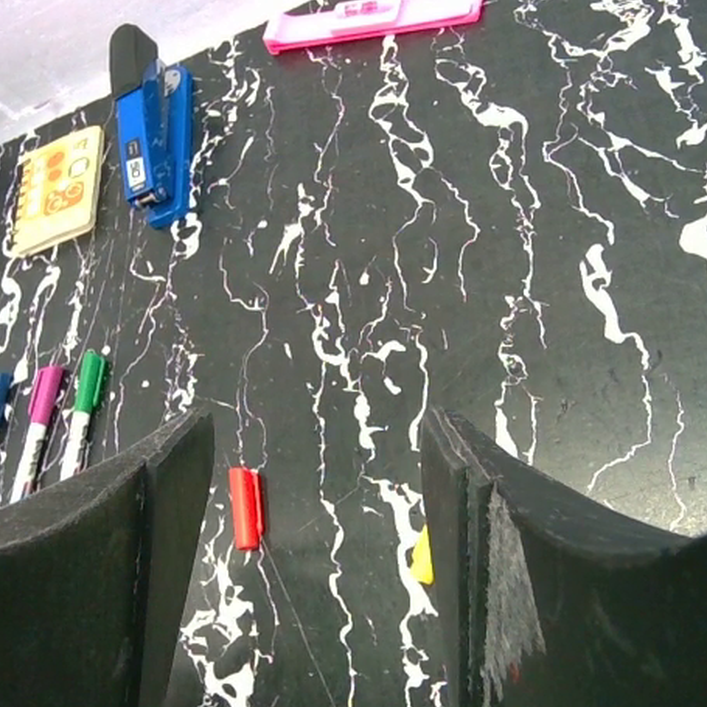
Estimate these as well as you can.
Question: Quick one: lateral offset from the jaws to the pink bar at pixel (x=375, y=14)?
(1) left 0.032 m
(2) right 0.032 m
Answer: 2

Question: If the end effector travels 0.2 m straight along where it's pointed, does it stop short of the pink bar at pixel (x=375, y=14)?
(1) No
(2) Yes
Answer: 2

